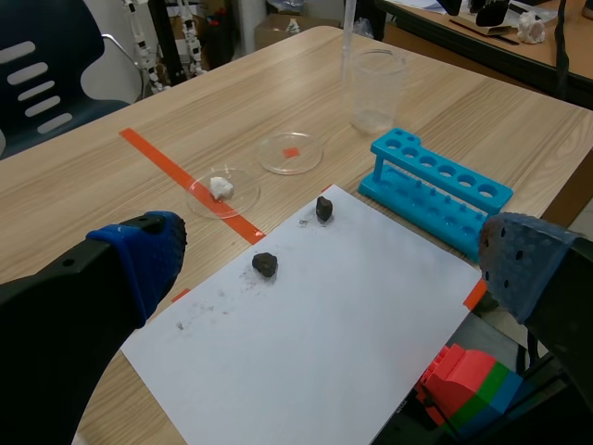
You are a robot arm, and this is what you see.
### Going by depth from the camera, is the surface at column 320, row 310 the nearer one relative to the surface at column 378, row 77?
Yes.

### Going by depth from the camera, is the surface at column 274, row 262 the nearer one relative to the surface at column 499, row 260?
No.

### Going by depth from the camera, is the surface at column 292, row 372 the nearer one relative to the surface at column 178, row 198?
Yes.

### How far back from the lens is the surface at column 482, row 63?
85.6 cm.

### Work out how far the surface at column 482, row 63 is from the surface at column 274, row 262.
79.2 cm.

### What's the spatial distance between the surface at column 292, row 372 and the surface at column 178, row 198?
26.2 cm.

### Distance of the surface at column 320, row 310 relative to the surface at column 499, row 260?
26.2 cm.

